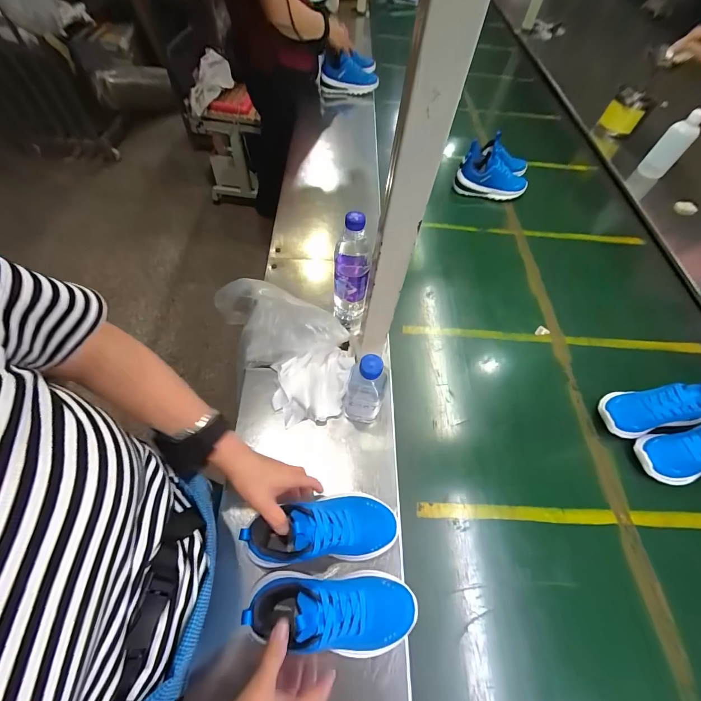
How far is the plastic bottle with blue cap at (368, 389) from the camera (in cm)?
52.0
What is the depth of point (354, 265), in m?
0.558
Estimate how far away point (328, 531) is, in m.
0.402
